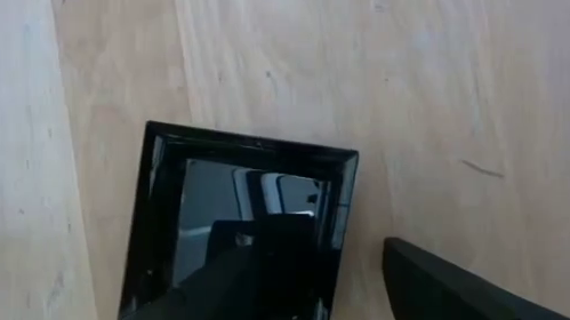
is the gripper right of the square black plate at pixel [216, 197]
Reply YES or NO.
YES
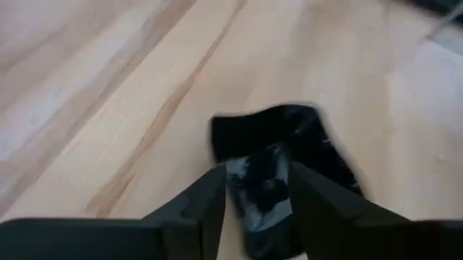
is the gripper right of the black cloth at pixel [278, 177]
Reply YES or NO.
NO
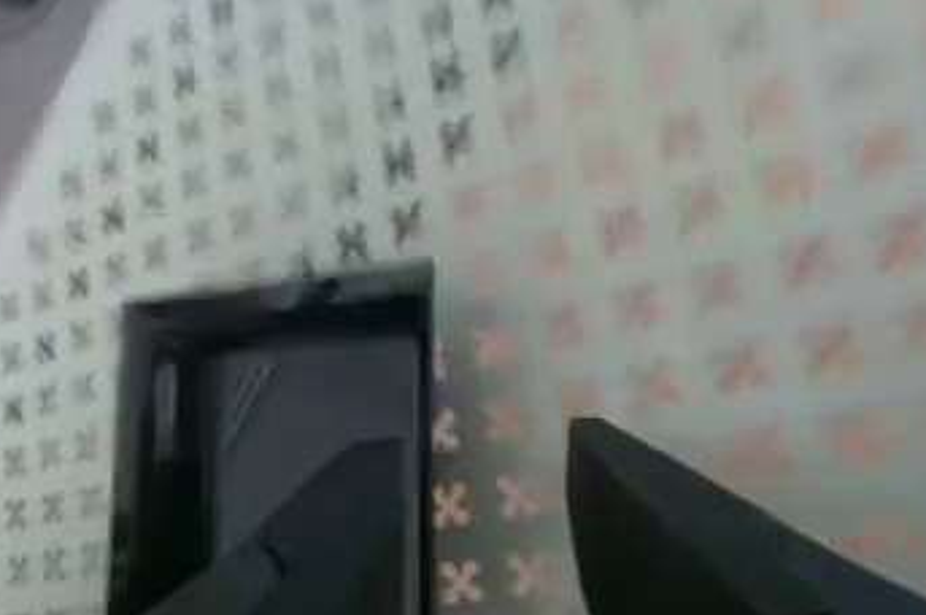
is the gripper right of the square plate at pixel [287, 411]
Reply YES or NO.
YES
